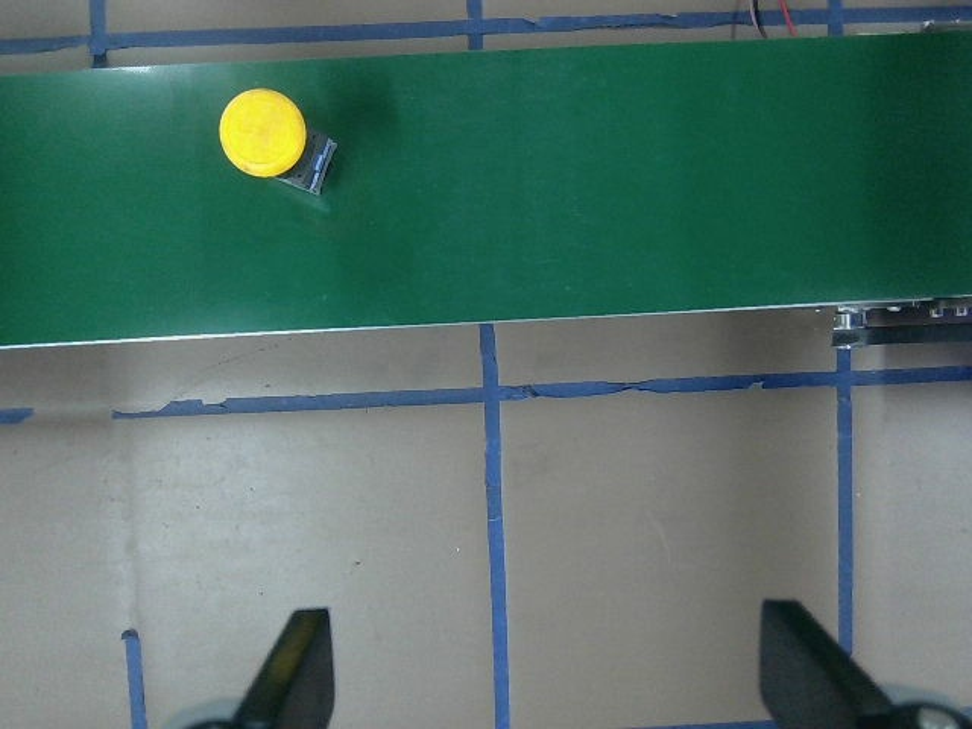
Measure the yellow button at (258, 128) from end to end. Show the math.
Real span ≈ 4.3 cm
Endpoints: (231, 101), (294, 164)
Span in the image = √((294 - 231)² + (164 - 101)²) = 89 px
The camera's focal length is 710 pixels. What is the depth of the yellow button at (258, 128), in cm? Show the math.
Depth = focal length × real span / span in the image = 710 × 4.3 / 89 = 34.3 cm
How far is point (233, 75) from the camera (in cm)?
38.9
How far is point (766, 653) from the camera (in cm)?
14.2
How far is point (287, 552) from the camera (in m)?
0.478
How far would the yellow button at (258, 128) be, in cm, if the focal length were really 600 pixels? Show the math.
Depth = focal length × real span / span in the image = 600 × 4.3 / 89 = 29.0 cm
